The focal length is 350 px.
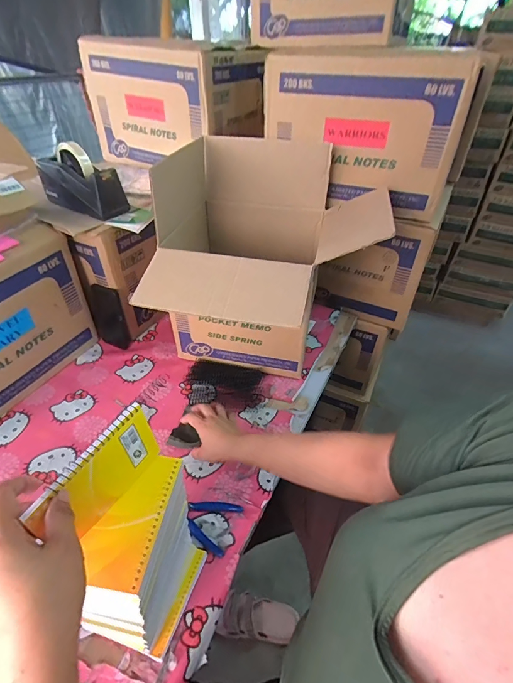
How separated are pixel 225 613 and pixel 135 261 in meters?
1.018

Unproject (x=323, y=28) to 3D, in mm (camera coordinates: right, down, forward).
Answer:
(171, -799, 901)

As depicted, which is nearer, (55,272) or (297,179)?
(55,272)

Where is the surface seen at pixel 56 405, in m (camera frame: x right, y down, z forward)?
(-0.429, 0.137, 0.756)

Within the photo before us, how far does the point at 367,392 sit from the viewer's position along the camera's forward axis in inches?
45.89

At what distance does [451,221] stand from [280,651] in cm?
196.9

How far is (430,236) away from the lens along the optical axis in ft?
2.666

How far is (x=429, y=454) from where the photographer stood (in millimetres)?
330

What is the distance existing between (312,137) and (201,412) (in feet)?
2.055

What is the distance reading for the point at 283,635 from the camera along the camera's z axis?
1.011 meters

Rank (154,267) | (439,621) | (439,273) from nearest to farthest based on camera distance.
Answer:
(439,621)
(154,267)
(439,273)

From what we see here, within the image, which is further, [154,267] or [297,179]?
[297,179]

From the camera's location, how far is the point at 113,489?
0.354m

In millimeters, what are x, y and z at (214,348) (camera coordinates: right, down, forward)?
(-98, 15, 812)

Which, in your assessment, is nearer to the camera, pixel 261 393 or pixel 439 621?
pixel 439 621

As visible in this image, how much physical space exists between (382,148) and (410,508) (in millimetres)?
728

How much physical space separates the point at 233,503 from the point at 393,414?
1.137 metres

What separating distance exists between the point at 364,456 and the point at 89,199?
2.295 feet

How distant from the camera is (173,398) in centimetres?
77.4

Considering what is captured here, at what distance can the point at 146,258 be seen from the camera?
847mm

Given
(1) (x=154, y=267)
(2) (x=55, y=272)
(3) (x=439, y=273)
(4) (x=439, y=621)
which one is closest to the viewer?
(4) (x=439, y=621)

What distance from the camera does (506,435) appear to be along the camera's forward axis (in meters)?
0.245

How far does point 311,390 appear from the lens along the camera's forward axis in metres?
0.795
